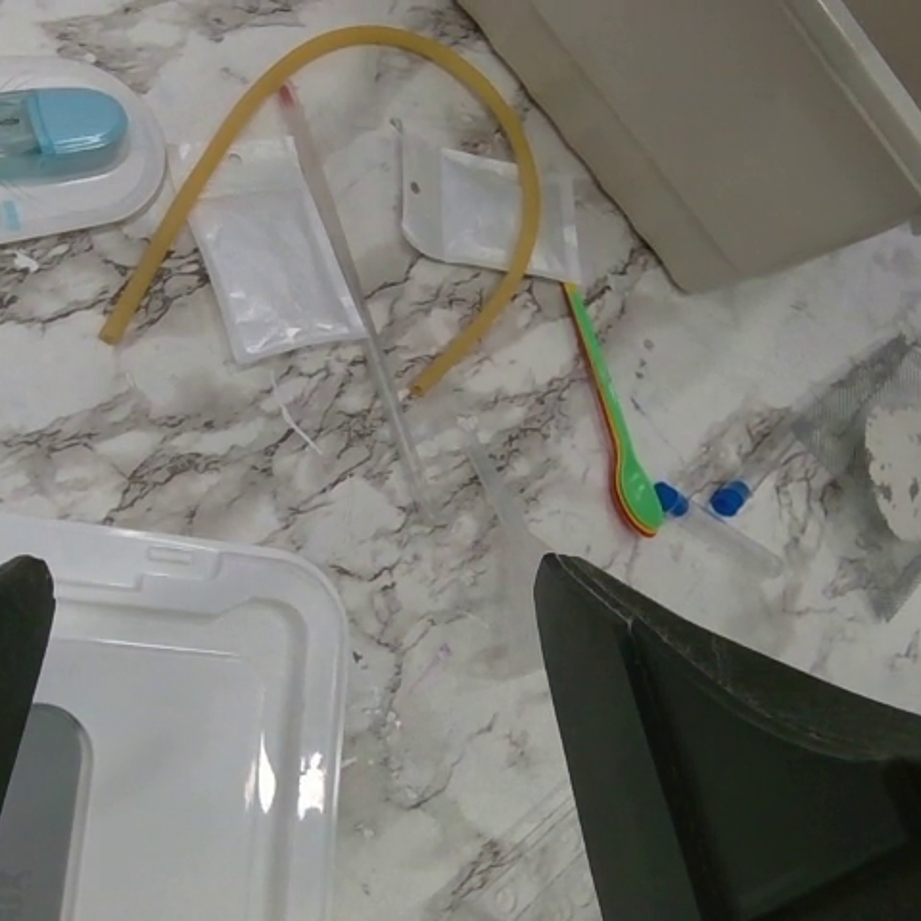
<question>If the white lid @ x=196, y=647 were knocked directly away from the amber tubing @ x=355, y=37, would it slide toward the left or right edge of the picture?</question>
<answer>left</answer>
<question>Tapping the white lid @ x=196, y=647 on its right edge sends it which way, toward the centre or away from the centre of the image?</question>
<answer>away from the centre</answer>
